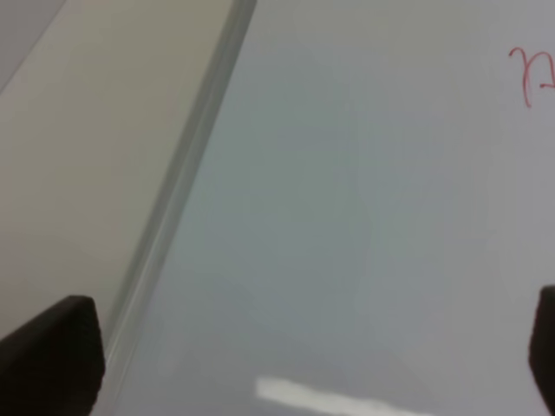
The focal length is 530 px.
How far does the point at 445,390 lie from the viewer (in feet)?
1.118

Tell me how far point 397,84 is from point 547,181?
0.150 m

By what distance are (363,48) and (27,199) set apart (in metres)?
0.327

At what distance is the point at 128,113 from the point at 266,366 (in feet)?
0.871

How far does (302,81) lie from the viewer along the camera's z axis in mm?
485

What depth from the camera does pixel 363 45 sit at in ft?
1.656

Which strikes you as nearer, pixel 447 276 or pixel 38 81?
pixel 447 276

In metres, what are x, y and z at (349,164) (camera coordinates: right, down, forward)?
(0.061, -0.034, 0.440)

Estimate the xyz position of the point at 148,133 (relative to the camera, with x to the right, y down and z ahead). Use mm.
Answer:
(-114, -63, 470)

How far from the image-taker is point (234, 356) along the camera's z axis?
35.1 centimetres

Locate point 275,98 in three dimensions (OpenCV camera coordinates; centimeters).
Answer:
(-0.1, -9.6, 47.6)

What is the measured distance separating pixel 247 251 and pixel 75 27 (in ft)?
1.051

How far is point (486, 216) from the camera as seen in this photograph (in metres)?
0.417

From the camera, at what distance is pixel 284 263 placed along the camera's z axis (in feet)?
1.290

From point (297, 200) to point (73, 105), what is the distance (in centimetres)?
23.1

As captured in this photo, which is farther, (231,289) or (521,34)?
(521,34)

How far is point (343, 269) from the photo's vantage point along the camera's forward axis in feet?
1.282

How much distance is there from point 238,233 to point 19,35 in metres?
0.328

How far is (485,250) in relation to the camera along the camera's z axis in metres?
0.403

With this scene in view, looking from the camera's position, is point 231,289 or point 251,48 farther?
point 251,48

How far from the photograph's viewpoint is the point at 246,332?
36.1cm
